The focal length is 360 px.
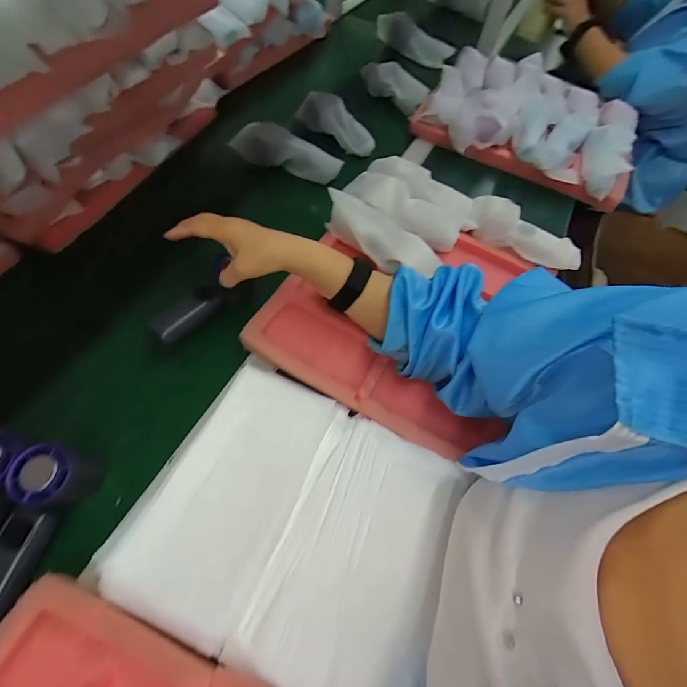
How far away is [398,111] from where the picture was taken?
80.8cm

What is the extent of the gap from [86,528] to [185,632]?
0.449 ft

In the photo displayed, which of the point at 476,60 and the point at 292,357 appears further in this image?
the point at 476,60

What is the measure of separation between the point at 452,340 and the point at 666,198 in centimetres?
127.9

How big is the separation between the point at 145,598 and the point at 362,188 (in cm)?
55.8

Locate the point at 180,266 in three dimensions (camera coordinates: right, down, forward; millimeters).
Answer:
(-300, -141, 669)

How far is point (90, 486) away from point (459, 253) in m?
0.566

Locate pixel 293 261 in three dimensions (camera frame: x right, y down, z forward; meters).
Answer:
(-0.056, -0.092, 0.410)

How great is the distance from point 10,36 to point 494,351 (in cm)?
56.3

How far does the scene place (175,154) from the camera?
615mm

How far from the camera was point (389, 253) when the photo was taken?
0.503 metres

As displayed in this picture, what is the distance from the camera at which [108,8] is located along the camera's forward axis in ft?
1.323

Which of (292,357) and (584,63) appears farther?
(584,63)

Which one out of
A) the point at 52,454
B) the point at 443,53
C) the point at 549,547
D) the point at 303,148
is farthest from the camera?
the point at 443,53

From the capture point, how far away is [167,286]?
67.7 centimetres

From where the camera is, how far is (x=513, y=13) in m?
1.275

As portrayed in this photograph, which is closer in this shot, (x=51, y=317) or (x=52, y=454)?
(x=52, y=454)

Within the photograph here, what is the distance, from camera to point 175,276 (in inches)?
26.51

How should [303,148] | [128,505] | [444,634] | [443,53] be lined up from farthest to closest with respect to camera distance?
[443,53]
[303,148]
[128,505]
[444,634]

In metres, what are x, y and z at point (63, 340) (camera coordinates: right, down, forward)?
(-0.497, -0.006, 0.647)

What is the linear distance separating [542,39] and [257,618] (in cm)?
152.1

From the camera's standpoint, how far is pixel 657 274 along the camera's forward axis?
50.36 inches

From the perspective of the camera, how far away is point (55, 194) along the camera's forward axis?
0.486 m
